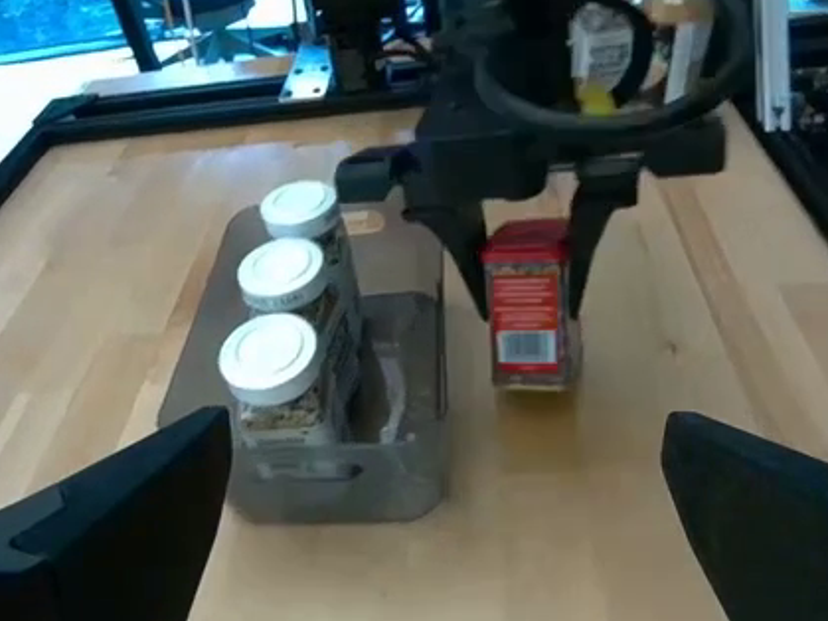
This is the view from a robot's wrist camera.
How far must the jaws travel forward to reach the level of the small red boxy spice tin at (530, 305) in m? Leave out the unit.
Answer: 0.218
Sideways adjustment for the small red boxy spice tin at (530, 305) in m? Leave out the unit. Count right as positive.
Answer: 0.070
